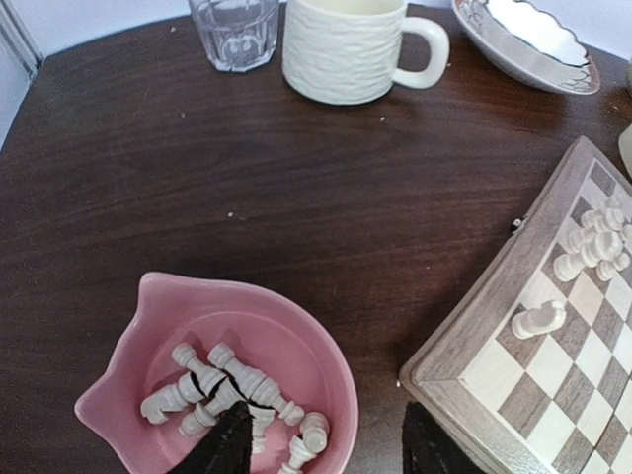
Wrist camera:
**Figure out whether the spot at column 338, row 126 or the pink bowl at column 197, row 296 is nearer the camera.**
pink bowl at column 197, row 296

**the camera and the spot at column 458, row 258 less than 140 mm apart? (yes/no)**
No.

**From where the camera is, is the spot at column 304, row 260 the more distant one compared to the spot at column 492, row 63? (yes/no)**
No.

